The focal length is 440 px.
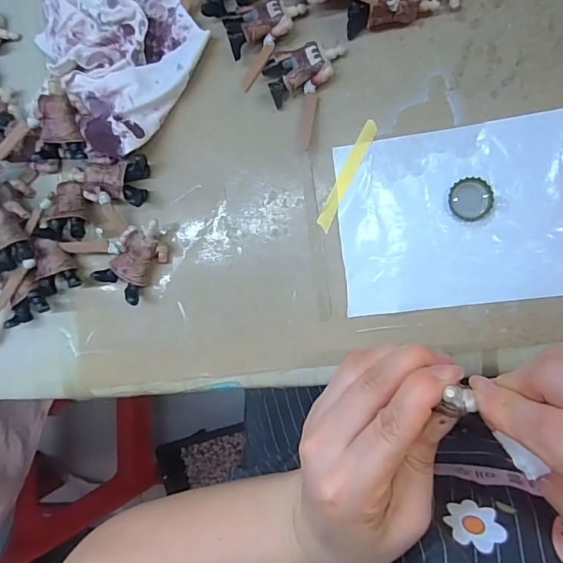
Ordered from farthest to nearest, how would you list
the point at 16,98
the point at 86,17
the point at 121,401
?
1. the point at 121,401
2. the point at 16,98
3. the point at 86,17

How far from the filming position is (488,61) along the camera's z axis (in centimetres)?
27.4

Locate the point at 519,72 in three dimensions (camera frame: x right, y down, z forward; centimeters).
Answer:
(15.9, -14.0, 26.9)

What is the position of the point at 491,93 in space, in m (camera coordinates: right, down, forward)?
(0.141, -0.127, 0.274)

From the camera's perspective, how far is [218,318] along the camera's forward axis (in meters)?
0.339

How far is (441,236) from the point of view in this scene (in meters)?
0.290

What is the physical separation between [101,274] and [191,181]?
9.5cm

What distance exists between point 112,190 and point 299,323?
0.558ft

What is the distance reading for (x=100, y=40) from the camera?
1.083 feet

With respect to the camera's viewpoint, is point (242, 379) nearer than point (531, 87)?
No

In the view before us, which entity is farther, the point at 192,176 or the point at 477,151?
the point at 192,176

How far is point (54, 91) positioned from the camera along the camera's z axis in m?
0.323

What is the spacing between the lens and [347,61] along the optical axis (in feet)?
0.978

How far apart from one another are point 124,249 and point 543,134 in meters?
0.301

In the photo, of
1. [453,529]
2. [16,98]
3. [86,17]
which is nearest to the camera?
[453,529]

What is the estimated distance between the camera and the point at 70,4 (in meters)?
0.332

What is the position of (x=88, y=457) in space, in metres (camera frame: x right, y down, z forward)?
(-0.520, 0.471, 1.292)

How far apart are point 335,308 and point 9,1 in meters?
0.370

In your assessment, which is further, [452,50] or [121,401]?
[121,401]

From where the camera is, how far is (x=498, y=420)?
18.5 cm

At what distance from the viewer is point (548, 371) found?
17.4 centimetres

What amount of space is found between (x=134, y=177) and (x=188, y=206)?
0.149 ft

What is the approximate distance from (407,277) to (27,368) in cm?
31.3
